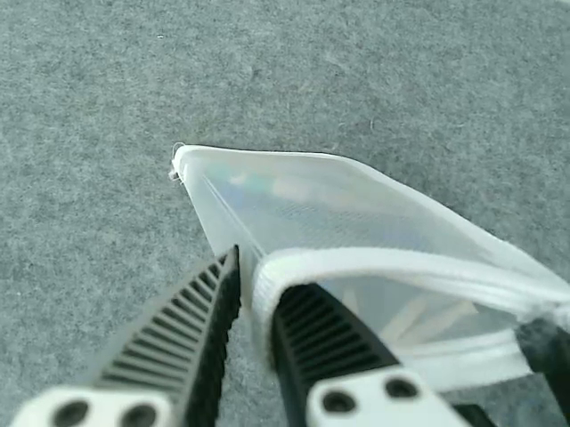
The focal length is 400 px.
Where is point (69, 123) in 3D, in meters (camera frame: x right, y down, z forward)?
(-0.169, -0.073, 0.317)

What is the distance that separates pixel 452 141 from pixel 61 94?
332mm

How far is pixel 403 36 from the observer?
381 mm

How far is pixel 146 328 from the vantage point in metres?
0.091

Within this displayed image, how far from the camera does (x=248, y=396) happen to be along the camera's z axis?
280mm

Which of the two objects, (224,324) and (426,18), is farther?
(426,18)

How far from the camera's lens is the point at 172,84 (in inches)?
13.33

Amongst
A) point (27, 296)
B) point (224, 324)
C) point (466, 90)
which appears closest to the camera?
point (224, 324)

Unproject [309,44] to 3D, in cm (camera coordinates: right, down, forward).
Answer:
(2.3, -15.7, 36.6)

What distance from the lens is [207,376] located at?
3.46 inches

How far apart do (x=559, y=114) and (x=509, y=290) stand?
32.7cm

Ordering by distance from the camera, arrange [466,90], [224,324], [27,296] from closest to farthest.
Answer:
[224,324], [27,296], [466,90]

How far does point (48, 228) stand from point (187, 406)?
0.882 ft

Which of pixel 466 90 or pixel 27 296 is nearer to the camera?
pixel 27 296

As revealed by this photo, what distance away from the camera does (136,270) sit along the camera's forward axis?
293mm

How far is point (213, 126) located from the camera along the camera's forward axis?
0.332 metres

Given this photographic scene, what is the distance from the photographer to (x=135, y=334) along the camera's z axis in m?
0.089

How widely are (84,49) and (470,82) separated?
0.344m

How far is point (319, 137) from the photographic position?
34.1 centimetres

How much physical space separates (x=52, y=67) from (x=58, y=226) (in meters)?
0.136

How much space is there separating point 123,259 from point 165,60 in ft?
0.564

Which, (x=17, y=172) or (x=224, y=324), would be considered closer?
(x=224, y=324)

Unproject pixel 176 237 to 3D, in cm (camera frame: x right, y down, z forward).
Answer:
(-8.1, 1.6, 30.2)
